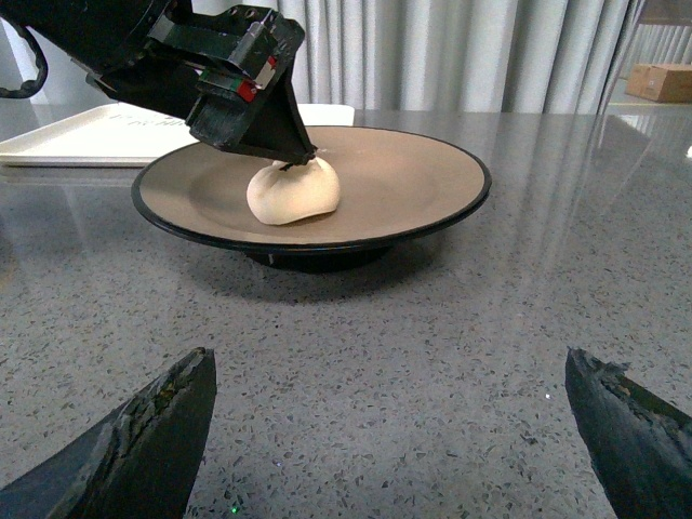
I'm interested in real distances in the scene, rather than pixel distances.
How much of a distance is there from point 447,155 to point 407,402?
199 millimetres

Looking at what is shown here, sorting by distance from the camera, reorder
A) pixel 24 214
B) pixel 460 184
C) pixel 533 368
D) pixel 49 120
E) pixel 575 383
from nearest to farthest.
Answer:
pixel 575 383 < pixel 533 368 < pixel 460 184 < pixel 24 214 < pixel 49 120

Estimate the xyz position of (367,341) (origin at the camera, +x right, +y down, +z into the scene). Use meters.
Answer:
(0.010, 0.037, 0.207)

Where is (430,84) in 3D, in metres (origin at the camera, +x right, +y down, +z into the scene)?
(0.134, -0.285, 0.680)

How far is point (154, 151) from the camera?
47.5 centimetres

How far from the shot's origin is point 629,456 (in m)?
0.08

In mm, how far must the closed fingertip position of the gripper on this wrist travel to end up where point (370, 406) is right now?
80

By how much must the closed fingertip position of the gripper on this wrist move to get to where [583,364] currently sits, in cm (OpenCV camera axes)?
(4.4, 0.0, -0.6)

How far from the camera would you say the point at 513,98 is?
0.70m

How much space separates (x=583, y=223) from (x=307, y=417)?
0.27m

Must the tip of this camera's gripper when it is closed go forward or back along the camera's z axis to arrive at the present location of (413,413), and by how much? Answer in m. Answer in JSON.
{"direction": "forward", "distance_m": 0.070}

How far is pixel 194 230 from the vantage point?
0.21 meters

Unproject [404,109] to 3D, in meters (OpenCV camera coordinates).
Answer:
(0.096, -0.253, 0.701)

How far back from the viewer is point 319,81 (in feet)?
2.20

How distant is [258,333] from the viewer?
0.695 feet

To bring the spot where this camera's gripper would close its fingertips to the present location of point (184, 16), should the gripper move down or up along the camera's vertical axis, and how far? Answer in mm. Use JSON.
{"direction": "up", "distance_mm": 136}

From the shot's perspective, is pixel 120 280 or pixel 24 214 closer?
pixel 120 280

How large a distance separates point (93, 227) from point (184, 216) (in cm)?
12.5

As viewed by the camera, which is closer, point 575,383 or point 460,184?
point 575,383

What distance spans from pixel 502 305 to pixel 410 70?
1.772 feet

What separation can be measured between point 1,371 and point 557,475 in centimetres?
23.0

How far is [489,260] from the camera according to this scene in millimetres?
277

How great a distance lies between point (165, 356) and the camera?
0.649 ft

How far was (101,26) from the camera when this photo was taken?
0.606 feet

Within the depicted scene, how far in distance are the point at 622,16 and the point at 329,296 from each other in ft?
2.22

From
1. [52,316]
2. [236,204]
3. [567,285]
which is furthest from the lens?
[236,204]

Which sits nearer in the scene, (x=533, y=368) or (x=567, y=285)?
(x=533, y=368)
